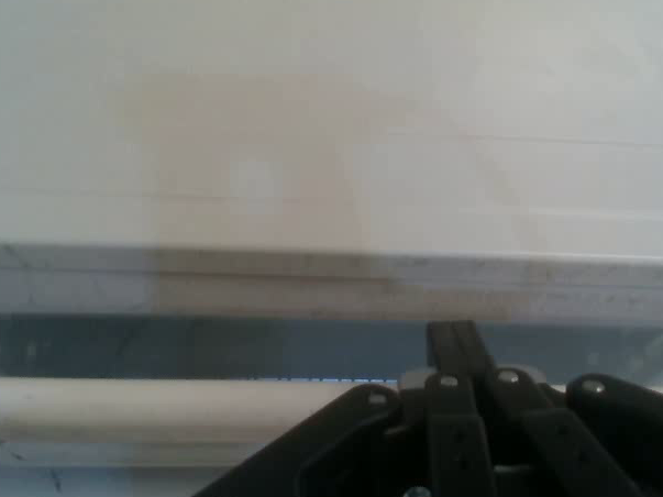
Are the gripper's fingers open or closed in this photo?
The gripper looks closed, with its fingertips together.
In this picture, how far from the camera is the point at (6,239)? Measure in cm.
22.4 centimeters.
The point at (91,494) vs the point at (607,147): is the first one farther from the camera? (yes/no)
Yes.
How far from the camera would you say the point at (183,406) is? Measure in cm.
21.3 centimeters.
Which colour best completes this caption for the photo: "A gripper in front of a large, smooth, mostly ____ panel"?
White
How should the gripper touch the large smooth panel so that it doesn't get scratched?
Slowly, with light contact
